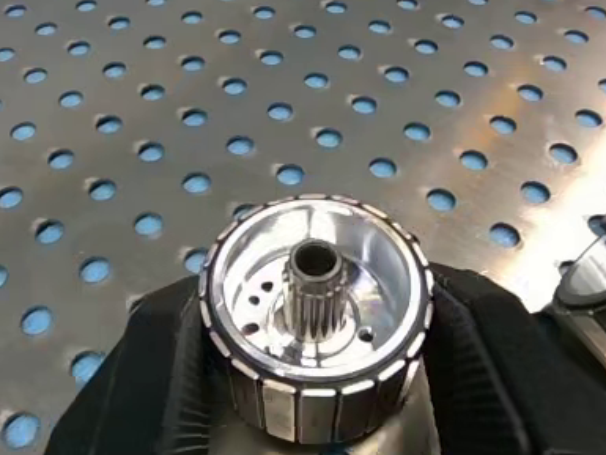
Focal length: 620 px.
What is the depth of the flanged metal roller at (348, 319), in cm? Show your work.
Real size ≈ 3.7 cm
Opposite edges: (205, 319), (430, 319)
Size in the image = 430 − 205 = 225 px
Depth = focal length × real size ÷ size in the image = 620 × 3.7 ÷ 225 = 10.2 cm
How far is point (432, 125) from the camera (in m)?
0.158
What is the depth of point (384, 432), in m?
0.103
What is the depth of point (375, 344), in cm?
10.2
